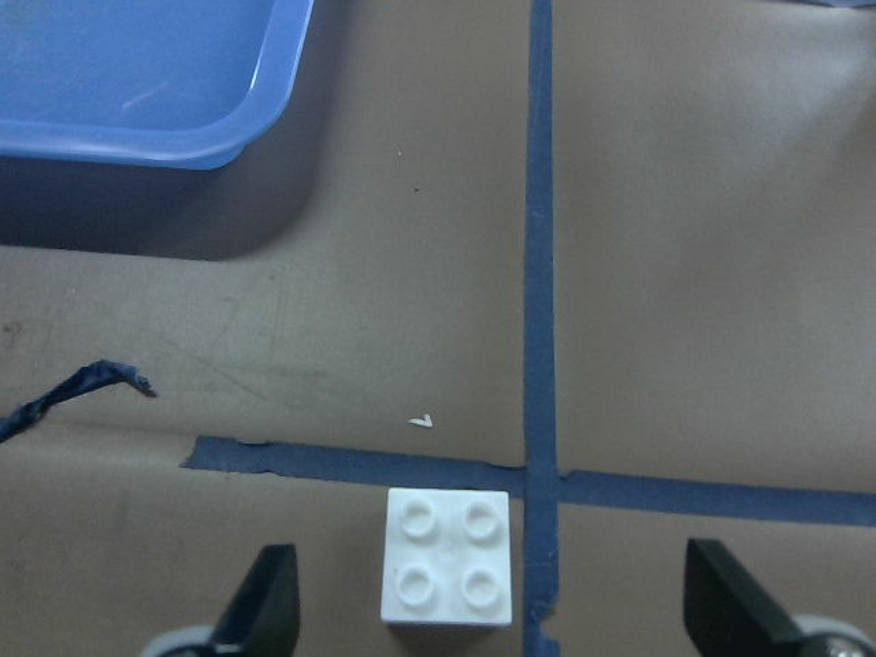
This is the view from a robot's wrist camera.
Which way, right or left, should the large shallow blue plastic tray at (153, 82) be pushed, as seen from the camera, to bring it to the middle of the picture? Right
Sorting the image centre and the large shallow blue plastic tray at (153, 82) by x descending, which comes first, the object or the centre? The centre
